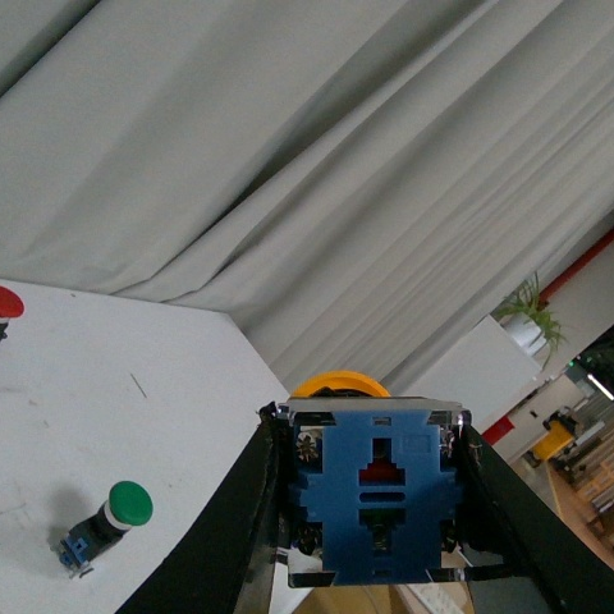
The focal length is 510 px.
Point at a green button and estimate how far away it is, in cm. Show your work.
Position in the image: (131, 504)
Edges: (131, 481), (131, 525)
Apparent span = 525 - 481 = 44 px
True span ~ 3.3 cm
Distance from the camera = focal length * true span / apparent span = 510 * 3.3 / 44 = 38.2 cm
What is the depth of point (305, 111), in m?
0.661
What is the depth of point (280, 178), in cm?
70.6
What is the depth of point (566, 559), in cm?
6.6
